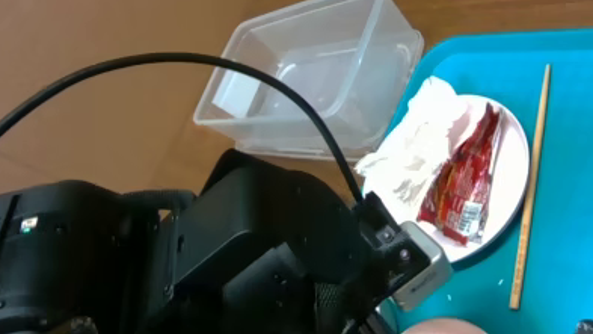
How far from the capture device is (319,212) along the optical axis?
0.220 metres

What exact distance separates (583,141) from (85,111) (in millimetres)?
807

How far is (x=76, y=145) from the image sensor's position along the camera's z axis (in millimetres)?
912

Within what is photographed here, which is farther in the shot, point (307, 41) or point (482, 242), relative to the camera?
point (307, 41)

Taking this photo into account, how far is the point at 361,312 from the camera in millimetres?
284

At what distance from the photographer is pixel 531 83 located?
47.2 centimetres

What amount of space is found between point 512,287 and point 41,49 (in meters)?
0.808

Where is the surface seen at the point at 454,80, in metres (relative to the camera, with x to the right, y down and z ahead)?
(0.182, -0.098, 0.548)

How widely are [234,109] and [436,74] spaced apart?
35.4cm

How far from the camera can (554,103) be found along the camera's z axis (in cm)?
44.5

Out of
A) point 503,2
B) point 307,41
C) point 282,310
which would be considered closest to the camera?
point 282,310

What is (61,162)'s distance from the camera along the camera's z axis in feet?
2.948

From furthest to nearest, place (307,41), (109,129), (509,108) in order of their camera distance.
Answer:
(109,129) > (307,41) > (509,108)

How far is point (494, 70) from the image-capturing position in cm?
51.4

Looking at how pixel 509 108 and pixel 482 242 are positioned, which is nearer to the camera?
pixel 482 242

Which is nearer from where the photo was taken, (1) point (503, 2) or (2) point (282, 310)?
(2) point (282, 310)

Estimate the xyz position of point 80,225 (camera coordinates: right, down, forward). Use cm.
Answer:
(-9.2, 2.5, 21.7)

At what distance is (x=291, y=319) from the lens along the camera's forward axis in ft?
0.750

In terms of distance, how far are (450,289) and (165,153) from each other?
2.371ft

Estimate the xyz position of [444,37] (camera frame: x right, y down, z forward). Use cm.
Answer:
(18.5, -16.2, 59.9)

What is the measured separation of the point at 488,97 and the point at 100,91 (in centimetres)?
69.8

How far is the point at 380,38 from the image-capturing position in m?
0.554

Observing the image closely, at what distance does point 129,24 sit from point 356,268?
0.837m
